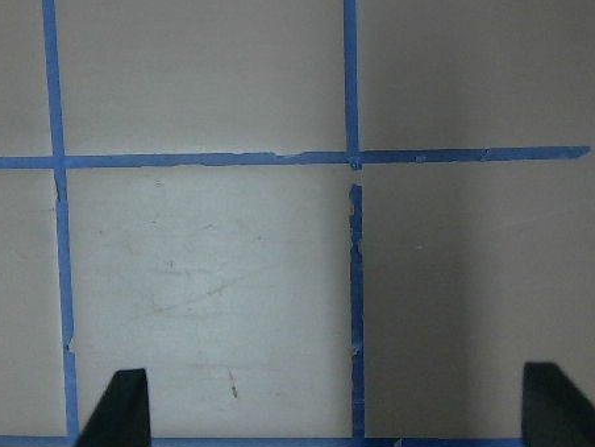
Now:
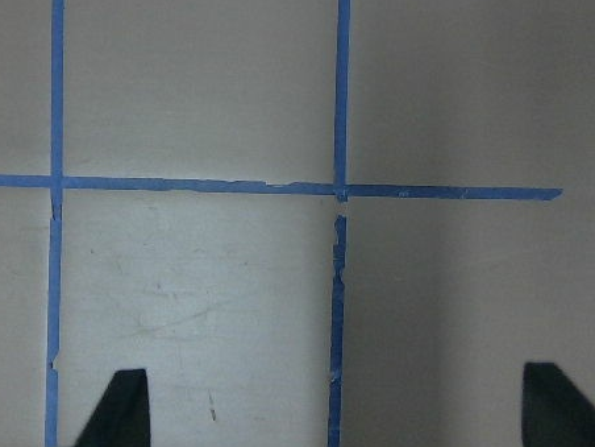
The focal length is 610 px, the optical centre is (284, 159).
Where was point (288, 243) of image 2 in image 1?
[302, 215]
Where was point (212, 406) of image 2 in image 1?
[233, 383]
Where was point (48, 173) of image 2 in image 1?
[49, 153]
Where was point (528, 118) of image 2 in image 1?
[551, 71]
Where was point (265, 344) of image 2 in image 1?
[282, 319]
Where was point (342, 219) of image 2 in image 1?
[357, 188]
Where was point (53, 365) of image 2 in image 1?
[69, 348]
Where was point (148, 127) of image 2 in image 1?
[149, 101]
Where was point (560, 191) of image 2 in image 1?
[587, 149]
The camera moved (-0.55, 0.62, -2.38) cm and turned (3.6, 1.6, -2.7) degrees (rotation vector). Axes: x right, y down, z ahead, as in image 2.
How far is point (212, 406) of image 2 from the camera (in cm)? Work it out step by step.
Match in image 1: (233, 383)
Lens distortion: small
With the camera's turn undone = (233, 383) rotated by (-3.6, -1.6, 2.7) degrees = (203, 425)
Shift in y = 425 - 406 = 19 px
Pixels from centre = 425 - 159 = 266 px
Depth = (focal length · move down - pixels from centre · move ahead) / shift = (610 · 0.62 - 266 · (-2.38)) / 19 = (378.2 - (-633.08)) / 19 = 1011.28 / 19 = 53.2 cm
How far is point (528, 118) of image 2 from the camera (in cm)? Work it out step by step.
Match in image 1: (551, 71)
Lens distortion: small
With the camera's turn undone = (551, 71) rotated by (-3.6, -1.6, 2.7) degrees = (532, 123)
Shift in y = 123 - 118 = 5 px, too small to triangulate
Depth by eye ≈ 51.4 cm
